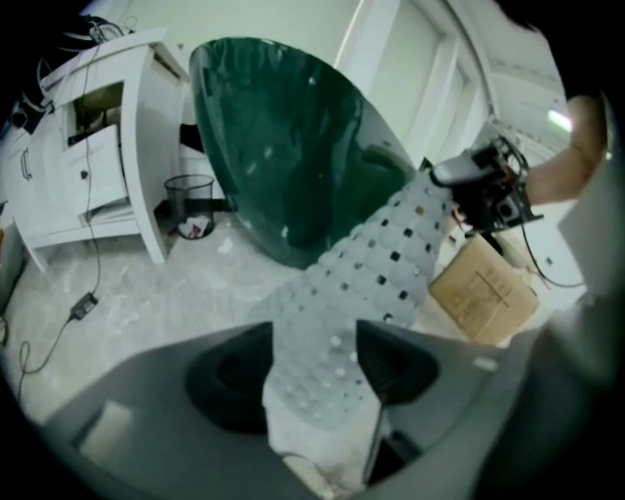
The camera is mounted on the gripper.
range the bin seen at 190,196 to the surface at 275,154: 0.496 m
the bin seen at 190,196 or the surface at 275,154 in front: the surface at 275,154
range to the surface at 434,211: 0.134 m
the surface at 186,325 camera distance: 0.327 m
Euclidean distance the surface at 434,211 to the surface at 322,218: 0.300 m
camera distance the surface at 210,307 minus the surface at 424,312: -0.241 m
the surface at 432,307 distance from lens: 0.685 m
